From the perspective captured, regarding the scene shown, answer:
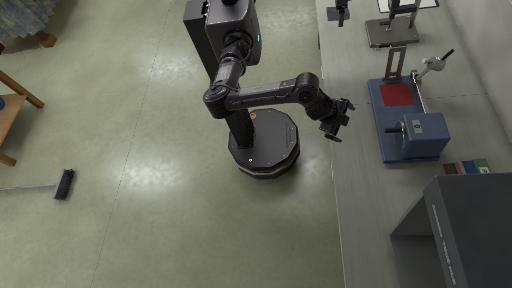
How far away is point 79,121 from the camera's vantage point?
2.938m

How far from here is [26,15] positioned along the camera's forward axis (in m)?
3.289

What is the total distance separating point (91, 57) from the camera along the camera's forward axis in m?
3.423

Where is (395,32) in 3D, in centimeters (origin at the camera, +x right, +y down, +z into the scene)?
(75.8, -60.6, 161.2)

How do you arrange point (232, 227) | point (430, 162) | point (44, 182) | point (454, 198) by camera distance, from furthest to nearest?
point (44, 182) > point (232, 227) > point (430, 162) > point (454, 198)

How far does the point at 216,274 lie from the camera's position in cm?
197.5

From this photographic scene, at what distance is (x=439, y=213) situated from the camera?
0.662 metres

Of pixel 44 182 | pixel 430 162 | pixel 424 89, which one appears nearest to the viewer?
pixel 430 162

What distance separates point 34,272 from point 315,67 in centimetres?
280.7

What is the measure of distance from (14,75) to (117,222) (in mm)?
2605

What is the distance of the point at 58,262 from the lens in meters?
2.232

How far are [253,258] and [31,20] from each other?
3.585 metres

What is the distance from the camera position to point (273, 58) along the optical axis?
286.5cm

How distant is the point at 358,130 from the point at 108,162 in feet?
7.134

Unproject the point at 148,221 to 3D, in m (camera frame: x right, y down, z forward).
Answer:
(-0.819, 0.591, 2.259)

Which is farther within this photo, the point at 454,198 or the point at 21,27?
the point at 21,27

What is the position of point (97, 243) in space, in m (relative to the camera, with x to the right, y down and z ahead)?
(-1.202, 0.755, 2.249)

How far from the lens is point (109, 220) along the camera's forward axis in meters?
2.326

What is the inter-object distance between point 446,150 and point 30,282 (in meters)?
2.831

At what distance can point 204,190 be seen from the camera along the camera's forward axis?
2.300 m

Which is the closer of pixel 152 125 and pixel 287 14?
pixel 152 125

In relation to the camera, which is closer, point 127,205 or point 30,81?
point 127,205

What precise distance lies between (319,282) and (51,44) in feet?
13.179
